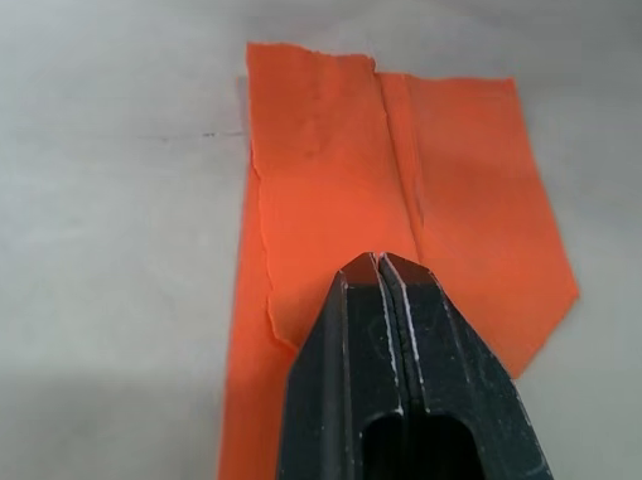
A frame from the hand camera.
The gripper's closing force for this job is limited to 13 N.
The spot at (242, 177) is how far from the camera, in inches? Approximately 4.5 inches.
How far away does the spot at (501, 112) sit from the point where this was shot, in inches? 5.3 inches, roughly.
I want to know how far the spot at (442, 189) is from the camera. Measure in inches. 4.5 inches from the camera.
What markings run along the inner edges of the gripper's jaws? Pale, worn lines
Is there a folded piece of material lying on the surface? Yes, a folded piece of material is lying on the surface.
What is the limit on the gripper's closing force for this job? The closing force is limited to 13 N.
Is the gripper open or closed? The gripper is closed, with its two jaws together.
